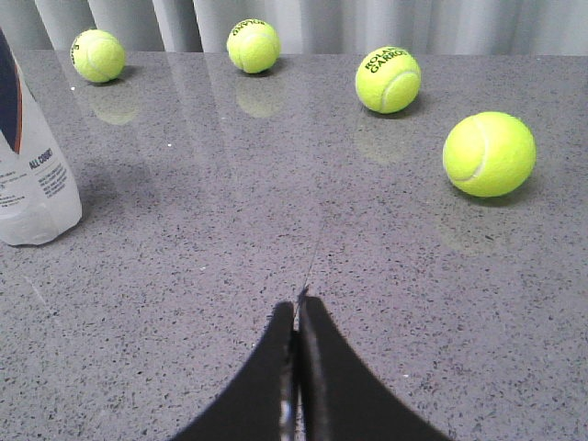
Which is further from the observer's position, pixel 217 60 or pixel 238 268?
pixel 217 60

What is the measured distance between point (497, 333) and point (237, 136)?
0.319m

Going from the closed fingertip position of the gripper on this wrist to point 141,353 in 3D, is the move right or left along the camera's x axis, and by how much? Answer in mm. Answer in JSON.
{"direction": "left", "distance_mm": 95}

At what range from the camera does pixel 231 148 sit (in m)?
0.460

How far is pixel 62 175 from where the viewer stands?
1.145 feet

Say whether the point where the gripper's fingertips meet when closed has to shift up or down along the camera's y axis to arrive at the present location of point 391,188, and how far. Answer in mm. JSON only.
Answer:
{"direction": "up", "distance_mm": 51}

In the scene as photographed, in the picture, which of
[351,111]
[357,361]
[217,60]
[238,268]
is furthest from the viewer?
[217,60]

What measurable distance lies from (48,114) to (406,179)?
46.3 cm

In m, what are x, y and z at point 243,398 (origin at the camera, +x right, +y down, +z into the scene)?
(-0.009, 0.030, 0.073)

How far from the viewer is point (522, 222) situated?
331 mm

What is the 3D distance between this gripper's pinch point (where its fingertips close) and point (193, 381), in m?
0.165

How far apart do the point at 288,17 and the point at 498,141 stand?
39.6 cm

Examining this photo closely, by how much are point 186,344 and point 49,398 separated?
0.264 feet

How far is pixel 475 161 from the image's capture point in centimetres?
32.9

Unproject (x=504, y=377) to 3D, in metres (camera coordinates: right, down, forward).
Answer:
(0.110, 0.088, 0.241)

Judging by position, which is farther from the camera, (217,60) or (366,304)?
(217,60)

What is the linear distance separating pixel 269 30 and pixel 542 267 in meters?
0.429

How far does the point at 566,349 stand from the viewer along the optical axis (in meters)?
0.250

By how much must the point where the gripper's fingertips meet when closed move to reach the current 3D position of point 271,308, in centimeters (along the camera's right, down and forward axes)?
(-1.8, 3.1, 17.5)

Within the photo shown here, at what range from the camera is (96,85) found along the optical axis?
25.09 inches

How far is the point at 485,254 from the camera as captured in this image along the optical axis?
0.310 m

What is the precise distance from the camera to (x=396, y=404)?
7.0cm

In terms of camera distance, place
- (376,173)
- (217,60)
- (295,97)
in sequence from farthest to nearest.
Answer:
(217,60) → (295,97) → (376,173)

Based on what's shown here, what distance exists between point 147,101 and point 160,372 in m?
0.405

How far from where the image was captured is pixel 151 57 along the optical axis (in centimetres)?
70.7

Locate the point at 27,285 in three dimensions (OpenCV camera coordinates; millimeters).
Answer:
(-199, 55, 335)

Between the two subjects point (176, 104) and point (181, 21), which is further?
point (181, 21)
